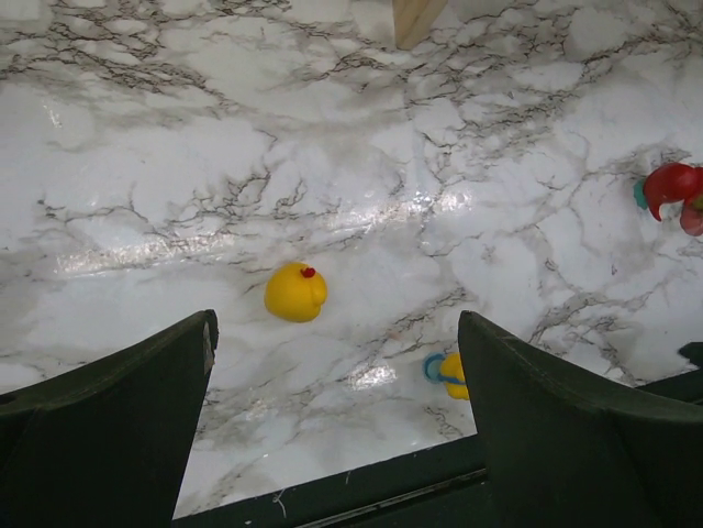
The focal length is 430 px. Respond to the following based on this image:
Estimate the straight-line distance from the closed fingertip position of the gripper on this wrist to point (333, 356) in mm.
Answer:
176

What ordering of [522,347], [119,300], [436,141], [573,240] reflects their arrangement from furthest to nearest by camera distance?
[573,240] → [436,141] → [119,300] → [522,347]

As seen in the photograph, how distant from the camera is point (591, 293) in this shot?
382 millimetres

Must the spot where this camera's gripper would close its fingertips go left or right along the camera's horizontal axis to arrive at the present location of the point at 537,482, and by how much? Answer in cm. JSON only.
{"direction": "right", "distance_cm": 4.3}

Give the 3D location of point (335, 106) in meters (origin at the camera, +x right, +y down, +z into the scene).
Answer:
(-0.014, -0.125, 0.330)

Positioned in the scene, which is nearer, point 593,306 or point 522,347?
point 522,347

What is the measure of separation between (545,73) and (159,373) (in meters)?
0.41

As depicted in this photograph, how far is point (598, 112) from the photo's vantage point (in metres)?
0.40

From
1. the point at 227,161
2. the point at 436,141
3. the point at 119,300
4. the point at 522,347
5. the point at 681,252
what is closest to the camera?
the point at 522,347

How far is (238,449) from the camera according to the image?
298 mm

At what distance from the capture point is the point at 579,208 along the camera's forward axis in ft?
1.26

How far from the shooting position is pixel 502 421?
0.11 meters

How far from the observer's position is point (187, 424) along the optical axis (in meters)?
0.12

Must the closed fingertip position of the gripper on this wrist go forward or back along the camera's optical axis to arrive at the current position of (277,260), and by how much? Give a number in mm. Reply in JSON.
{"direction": "forward", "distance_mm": 163}

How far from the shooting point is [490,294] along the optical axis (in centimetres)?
35.6

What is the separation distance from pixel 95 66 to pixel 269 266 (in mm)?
178

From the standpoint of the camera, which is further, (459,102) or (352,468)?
(459,102)

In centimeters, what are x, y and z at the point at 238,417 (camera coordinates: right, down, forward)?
(-8.1, 10.3, 29.9)

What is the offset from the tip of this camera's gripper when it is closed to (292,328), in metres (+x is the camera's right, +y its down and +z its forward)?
(-0.038, 0.024, 0.163)

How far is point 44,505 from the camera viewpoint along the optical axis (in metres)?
0.07

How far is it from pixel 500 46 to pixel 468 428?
1.065ft

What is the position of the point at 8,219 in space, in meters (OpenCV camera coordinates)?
(-0.219, -0.032, 0.269)

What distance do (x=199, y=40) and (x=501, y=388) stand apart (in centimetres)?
31.5

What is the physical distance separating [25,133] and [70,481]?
28.6 cm

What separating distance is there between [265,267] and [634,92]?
38.6cm

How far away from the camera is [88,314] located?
0.28 meters
